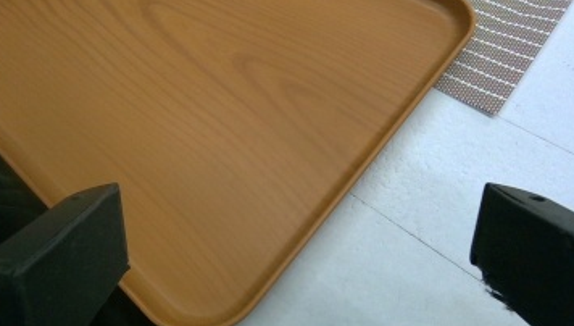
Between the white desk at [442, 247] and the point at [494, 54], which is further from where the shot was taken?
The point at [494, 54]

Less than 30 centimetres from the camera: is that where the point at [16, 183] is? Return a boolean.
True

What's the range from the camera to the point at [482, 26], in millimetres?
243 millimetres

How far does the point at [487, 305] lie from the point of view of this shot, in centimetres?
16.2 centimetres

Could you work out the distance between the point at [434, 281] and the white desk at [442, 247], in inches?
0.7 inches

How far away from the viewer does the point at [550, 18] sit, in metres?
0.245 metres

